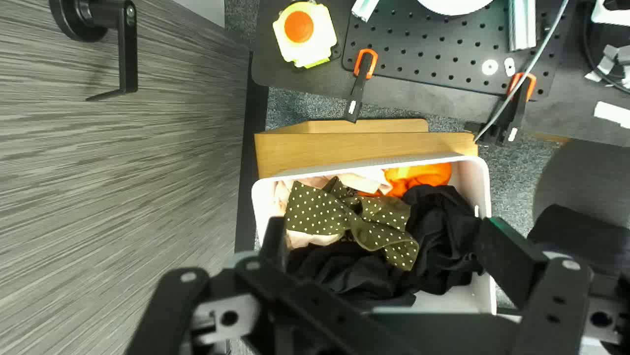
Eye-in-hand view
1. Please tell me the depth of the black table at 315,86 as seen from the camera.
Depth: 23.0 inches.
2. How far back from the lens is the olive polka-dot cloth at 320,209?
Roughly 24.0 inches from the viewpoint.
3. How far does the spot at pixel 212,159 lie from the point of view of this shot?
Somewhere near 39.4 inches.
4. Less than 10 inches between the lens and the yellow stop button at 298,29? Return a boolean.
False
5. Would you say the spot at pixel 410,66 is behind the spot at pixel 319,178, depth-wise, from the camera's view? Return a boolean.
False
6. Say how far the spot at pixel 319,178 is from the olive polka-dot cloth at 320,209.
Best guess: 3.0 inches.
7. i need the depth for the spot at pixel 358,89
Estimated at 21.7 inches.
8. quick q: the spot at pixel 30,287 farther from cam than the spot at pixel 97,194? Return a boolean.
False
